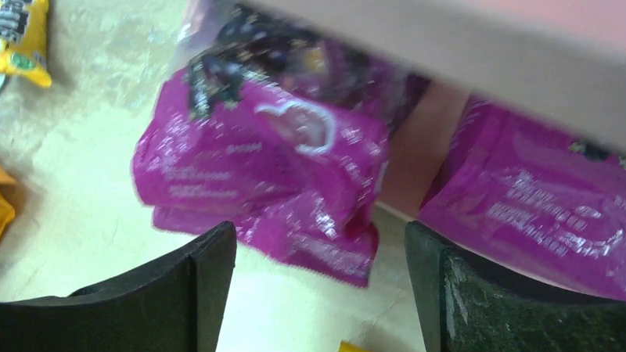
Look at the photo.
**Is the straight-line distance between the gripper's fingertips and the packet seen at (16, 16) at most 20 centimetres? True or false?**
false

**What vertical direction in the picture is the purple bag seen at (537, 197) from the packet seen at (16, 16), up or down?**
down

**left or right: which way should the purple bag seen at (537, 197) move to be centred horizontally in the shot?**
left

**Is the packet seen at (16, 16) farther from the camera or closer to it than the purple bag seen at (537, 197)?**
farther

